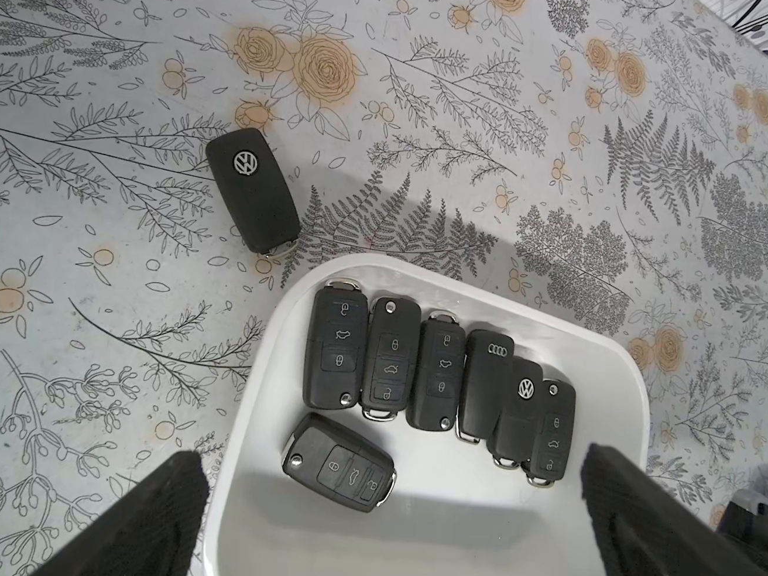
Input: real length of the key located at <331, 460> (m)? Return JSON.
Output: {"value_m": 0.069}
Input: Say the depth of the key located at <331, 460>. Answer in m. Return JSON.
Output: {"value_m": 0.222}
